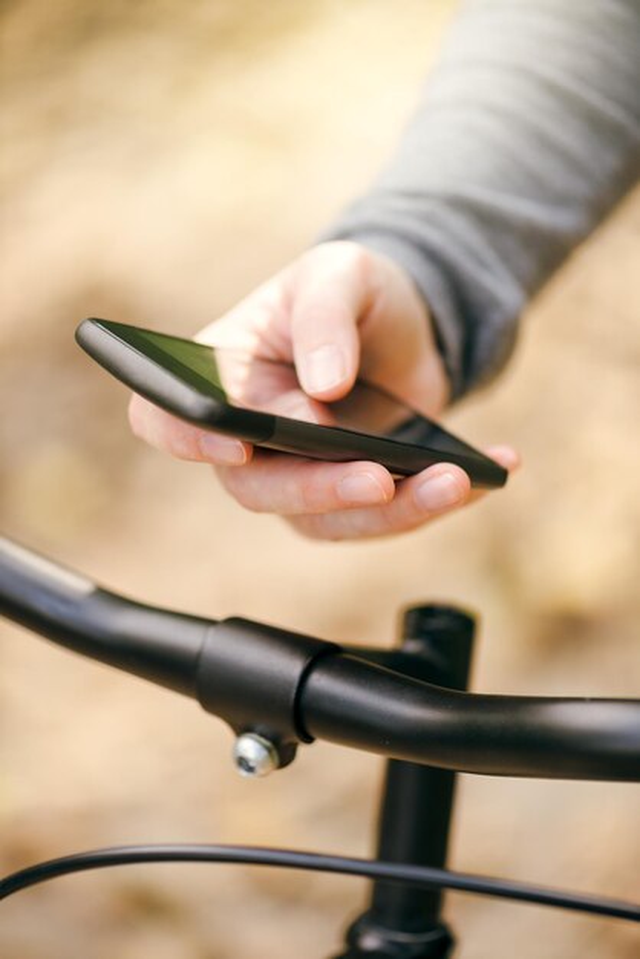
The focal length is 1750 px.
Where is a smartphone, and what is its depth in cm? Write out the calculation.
Position in the image: (250, 399)
Edge pixels: (78, 340), (504, 475)
Size in the image = sqrt((504 - 78)^2 + (475 - 340)^2) = 447 px
True size ≈ 12.5 cm
Depth = focal length * true size / size in the image = 1750 * 12.5 / 447 = 48.9 cm
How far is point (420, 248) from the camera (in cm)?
70.5
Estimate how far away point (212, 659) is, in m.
0.454
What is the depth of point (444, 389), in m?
0.729
